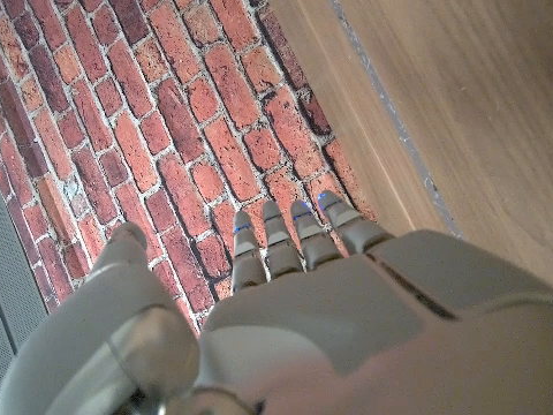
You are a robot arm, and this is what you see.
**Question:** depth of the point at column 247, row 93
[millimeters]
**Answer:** 547

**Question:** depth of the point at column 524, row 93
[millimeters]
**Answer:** 139

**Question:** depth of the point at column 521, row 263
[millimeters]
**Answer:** 198

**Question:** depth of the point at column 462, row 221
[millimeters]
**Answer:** 241

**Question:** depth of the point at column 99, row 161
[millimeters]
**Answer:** 583

